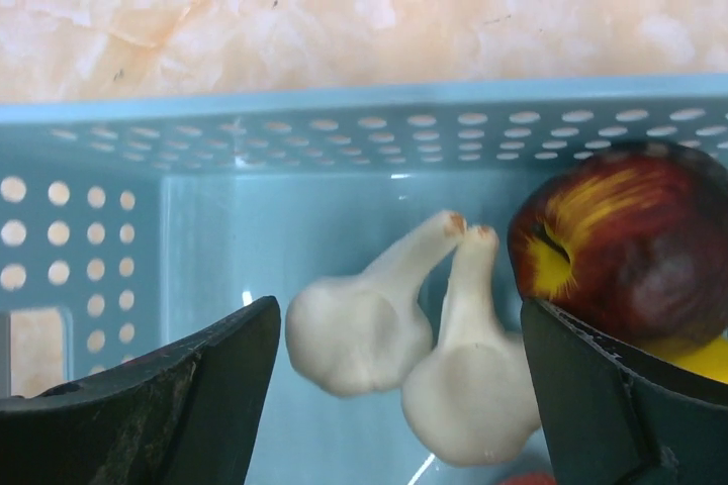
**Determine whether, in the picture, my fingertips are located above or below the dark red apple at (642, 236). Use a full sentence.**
In the picture, the fingertips are below the dark red apple at (642, 236).

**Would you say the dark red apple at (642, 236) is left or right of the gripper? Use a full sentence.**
Measured against the claw, the dark red apple at (642, 236) lies right.

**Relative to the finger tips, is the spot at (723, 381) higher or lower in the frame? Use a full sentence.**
In the frame, the spot at (723, 381) appears lower than the finger tips.

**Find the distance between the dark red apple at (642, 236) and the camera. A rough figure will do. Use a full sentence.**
The distance from the camera to the dark red apple at (642, 236) is 12 centimetres.

